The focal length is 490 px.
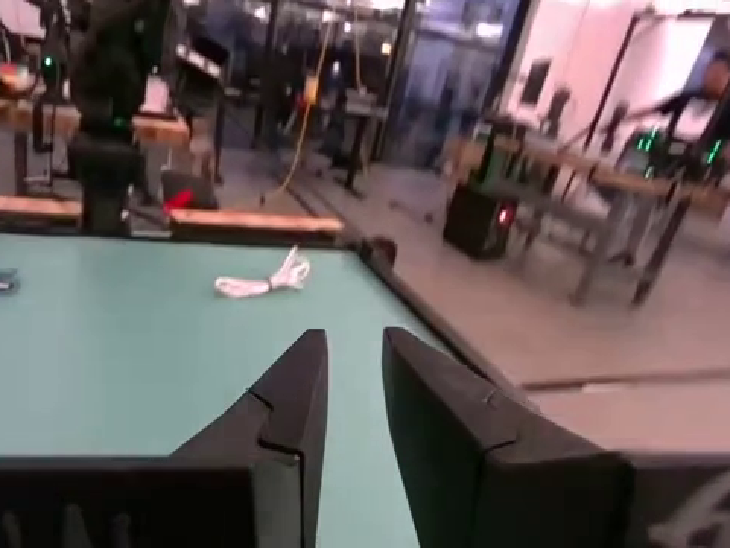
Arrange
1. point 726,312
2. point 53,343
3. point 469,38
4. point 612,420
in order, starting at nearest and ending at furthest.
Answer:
point 53,343
point 612,420
point 726,312
point 469,38

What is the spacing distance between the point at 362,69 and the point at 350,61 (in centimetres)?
14.1

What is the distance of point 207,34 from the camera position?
0.460 meters

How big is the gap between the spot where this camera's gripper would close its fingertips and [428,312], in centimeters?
50.3

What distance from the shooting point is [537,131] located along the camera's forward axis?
3747mm

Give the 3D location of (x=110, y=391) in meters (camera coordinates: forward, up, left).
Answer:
(0.366, -0.091, 0.197)

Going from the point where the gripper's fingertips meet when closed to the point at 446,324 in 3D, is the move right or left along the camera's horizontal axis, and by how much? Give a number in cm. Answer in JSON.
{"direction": "right", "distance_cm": 9.3}

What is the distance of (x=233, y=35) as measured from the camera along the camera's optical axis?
420.3 centimetres

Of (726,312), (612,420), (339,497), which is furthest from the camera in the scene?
(726,312)

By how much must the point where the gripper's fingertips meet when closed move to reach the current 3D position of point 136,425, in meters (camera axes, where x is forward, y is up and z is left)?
(0.233, -0.091, 0.164)

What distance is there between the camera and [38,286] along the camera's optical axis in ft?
1.567

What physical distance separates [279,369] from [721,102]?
3.965 metres

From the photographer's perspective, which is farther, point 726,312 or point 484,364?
point 726,312

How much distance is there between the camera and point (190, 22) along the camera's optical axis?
18.07 inches

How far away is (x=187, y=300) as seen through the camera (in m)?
0.522

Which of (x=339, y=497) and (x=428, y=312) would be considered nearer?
(x=339, y=497)

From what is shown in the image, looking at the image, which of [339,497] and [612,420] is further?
[612,420]

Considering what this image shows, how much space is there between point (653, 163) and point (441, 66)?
236.9 cm

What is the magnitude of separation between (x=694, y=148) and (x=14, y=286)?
12.222 ft

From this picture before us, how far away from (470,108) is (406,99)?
69.3cm

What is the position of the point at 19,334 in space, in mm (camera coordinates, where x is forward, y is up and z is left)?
(402, -52, 301)

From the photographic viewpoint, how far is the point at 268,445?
0.060 m

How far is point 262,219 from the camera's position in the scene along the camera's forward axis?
0.789 meters

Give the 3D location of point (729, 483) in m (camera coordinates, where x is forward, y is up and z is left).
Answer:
(0.038, -0.015, -0.026)

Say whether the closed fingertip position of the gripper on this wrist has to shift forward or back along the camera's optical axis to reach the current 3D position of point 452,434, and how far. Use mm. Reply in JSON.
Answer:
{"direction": "back", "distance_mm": 40}

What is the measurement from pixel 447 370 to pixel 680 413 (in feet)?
8.797

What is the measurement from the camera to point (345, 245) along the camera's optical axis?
0.772 meters
